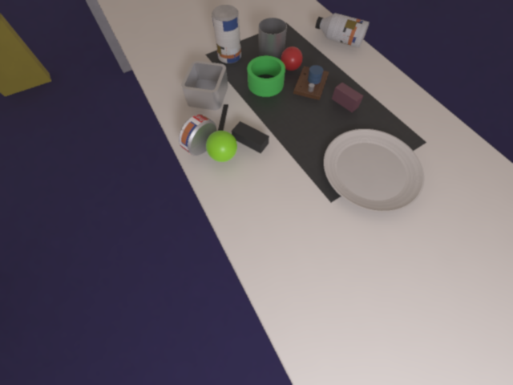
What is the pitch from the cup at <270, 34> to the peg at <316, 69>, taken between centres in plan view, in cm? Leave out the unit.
16.5
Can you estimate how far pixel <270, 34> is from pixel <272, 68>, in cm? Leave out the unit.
7.9
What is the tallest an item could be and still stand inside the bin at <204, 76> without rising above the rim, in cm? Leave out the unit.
4.8
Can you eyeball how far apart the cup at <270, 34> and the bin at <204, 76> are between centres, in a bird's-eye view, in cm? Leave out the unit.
23.4
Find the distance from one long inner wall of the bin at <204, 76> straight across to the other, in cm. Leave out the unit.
7.4
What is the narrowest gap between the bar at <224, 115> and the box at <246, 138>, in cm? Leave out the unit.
2.7
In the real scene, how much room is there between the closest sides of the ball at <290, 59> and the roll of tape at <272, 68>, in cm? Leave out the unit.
1.8
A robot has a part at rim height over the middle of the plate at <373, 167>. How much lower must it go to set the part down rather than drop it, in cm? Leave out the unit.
1.2
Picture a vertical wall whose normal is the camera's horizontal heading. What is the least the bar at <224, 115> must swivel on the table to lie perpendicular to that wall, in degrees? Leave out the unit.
7
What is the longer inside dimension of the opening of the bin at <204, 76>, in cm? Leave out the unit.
8.6
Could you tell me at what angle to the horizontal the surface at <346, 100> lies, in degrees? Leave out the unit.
89
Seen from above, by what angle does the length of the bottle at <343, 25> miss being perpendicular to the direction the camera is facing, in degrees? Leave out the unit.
26
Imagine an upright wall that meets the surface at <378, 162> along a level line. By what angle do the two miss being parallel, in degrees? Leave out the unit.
90
